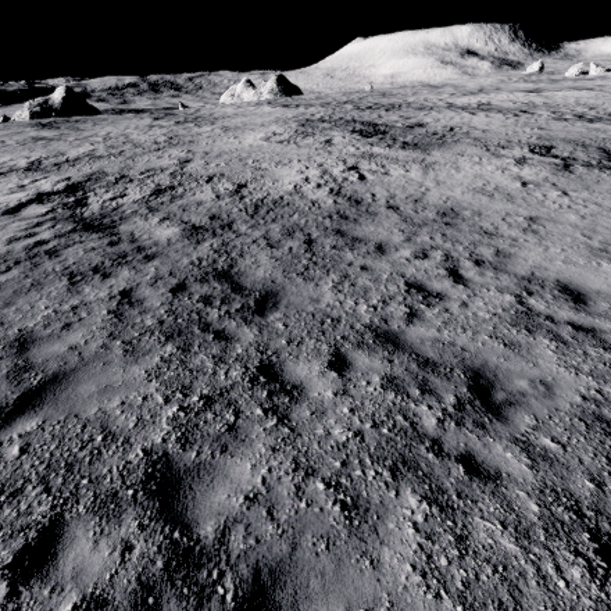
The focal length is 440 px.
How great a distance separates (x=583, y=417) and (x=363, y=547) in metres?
3.37

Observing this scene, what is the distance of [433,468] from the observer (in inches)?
187

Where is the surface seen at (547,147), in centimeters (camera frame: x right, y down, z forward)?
(1237, -818, 2310)

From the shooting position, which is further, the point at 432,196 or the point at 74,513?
the point at 432,196

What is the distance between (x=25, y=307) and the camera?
8106 millimetres

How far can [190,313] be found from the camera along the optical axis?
798cm

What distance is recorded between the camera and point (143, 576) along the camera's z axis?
3593mm

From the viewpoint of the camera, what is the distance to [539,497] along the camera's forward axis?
176 inches

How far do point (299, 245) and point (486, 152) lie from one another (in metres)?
16.0

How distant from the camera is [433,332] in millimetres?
7487

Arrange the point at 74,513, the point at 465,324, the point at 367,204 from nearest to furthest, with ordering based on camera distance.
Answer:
1. the point at 74,513
2. the point at 465,324
3. the point at 367,204

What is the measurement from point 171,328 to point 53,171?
21692 mm

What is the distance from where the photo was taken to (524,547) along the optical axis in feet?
13.1

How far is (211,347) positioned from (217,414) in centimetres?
163

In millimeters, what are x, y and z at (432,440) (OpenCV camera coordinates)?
(1382, 1468, 5133)

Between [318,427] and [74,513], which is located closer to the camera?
[74,513]

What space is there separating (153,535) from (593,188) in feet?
56.6

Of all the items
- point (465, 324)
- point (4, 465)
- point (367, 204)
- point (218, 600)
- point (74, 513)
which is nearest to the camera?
point (218, 600)

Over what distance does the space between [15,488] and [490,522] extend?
4.46m

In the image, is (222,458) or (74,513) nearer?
(74,513)

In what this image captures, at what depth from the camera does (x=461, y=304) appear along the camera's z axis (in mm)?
8372

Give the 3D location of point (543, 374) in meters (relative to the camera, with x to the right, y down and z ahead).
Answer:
(3.26, 0.91, 6.44)

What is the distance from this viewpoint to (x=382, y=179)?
18.2 metres
